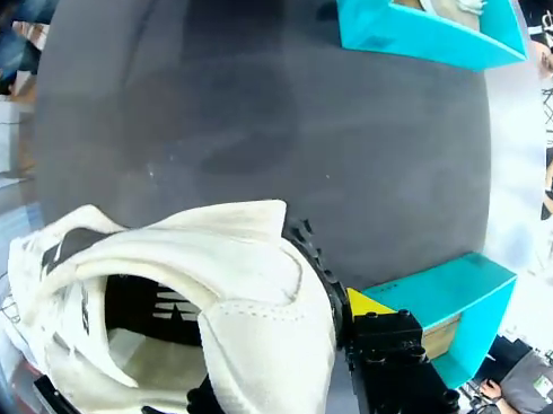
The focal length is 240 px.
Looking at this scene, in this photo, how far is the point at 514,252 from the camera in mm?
423

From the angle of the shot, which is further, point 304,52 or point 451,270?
point 451,270

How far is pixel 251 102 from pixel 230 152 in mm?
75

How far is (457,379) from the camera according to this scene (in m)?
0.372

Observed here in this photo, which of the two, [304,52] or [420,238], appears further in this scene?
[420,238]

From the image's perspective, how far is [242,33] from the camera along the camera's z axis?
278mm

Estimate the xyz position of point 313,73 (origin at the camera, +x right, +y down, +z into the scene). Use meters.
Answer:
(0.045, -0.190, 0.299)

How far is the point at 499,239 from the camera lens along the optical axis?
400 millimetres

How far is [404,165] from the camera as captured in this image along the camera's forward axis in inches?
13.33

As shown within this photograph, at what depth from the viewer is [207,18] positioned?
0.877 ft

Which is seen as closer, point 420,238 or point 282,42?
point 282,42

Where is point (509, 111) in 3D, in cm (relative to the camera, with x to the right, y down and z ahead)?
(53.0, -23.2, 31.7)

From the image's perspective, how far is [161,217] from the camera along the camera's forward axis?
0.339 metres

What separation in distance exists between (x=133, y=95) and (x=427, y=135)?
0.481 meters

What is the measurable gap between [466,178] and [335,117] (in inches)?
11.59

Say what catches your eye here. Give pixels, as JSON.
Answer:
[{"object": "shoe", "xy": [230, 299]}]

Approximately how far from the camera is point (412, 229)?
1.206 ft

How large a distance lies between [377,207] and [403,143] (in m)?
0.112
